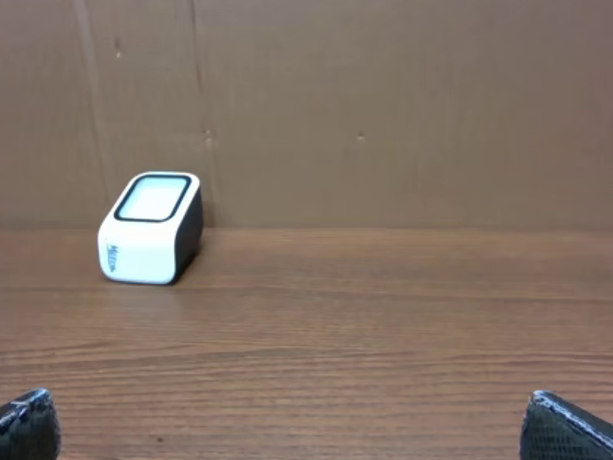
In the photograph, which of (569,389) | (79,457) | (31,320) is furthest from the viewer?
(31,320)

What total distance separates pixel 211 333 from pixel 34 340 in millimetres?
161

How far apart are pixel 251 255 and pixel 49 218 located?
31.9 cm

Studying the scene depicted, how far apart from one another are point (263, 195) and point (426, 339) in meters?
0.303

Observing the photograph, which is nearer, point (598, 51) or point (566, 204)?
point (598, 51)

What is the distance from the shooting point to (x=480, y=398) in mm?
347

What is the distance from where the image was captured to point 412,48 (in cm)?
54.6

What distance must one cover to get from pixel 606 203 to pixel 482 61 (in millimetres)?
240

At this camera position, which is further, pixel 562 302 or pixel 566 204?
pixel 566 204

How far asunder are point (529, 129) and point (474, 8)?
15.2 centimetres

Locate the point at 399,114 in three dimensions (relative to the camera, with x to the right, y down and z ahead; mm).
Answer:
(110, -136, 576)

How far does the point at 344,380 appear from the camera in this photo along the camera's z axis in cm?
36.6

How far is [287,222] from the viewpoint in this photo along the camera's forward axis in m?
0.643

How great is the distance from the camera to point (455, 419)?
1.080 feet

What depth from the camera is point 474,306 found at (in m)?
0.458

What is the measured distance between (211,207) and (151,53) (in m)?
0.203

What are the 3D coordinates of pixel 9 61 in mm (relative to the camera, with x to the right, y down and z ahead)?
(-369, -209, 580)

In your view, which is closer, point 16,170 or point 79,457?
point 79,457

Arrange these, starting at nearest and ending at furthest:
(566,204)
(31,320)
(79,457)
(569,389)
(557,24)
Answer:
(79,457) < (569,389) < (31,320) < (557,24) < (566,204)

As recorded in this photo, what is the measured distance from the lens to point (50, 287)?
0.505 metres

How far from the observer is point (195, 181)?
54.8 centimetres

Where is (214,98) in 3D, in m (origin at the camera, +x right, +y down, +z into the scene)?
(-0.112, -0.160, 0.583)

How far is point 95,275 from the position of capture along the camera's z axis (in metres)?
0.528
